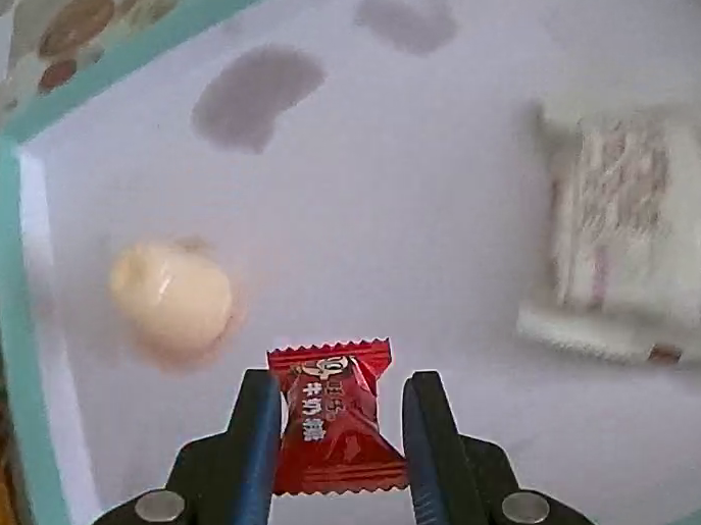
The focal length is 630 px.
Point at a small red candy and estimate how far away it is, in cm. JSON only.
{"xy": [336, 413], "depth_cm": 12.9}
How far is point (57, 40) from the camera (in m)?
0.31
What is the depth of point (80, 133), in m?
0.27
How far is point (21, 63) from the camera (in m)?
0.31
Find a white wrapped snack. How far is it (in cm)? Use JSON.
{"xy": [635, 240], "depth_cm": 16.1}
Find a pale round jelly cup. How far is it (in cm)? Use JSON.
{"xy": [172, 303], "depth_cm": 19.1}
